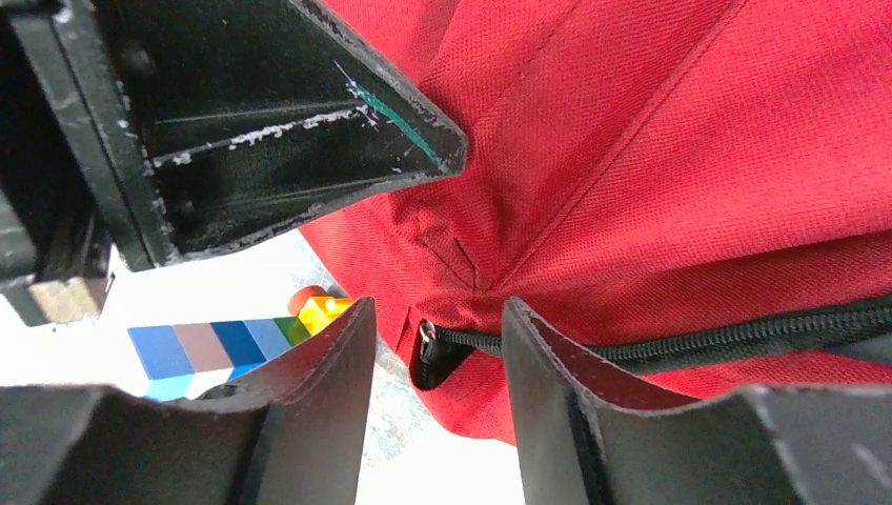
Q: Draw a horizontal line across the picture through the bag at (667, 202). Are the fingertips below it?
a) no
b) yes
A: b) yes
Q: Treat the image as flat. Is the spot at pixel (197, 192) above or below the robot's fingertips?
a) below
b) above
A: b) above
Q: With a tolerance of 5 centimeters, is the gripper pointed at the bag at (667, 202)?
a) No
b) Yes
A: a) No
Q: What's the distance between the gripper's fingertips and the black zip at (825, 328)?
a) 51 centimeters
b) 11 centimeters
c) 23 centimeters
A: b) 11 centimeters
